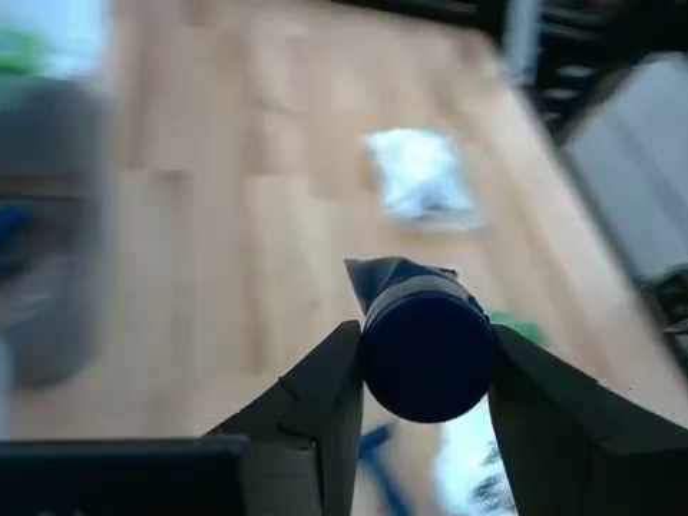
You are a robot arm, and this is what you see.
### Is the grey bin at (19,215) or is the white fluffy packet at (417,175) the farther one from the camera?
It would be the white fluffy packet.

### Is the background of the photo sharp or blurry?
Blurry

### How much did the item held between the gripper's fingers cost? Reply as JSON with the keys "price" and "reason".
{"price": null, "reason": "The price can't be told from the photo."}

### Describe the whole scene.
A gripper with black fingers holds a dark blue item with a round end above a light wooden surface. Below and beyond it are whitish packets, a blue item with a handle and something green, all out of focus. A grey container stands at the left, and there are dark and pale objects past the surface's edge at the right.

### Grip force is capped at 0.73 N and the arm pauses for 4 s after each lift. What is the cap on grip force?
0.73 N

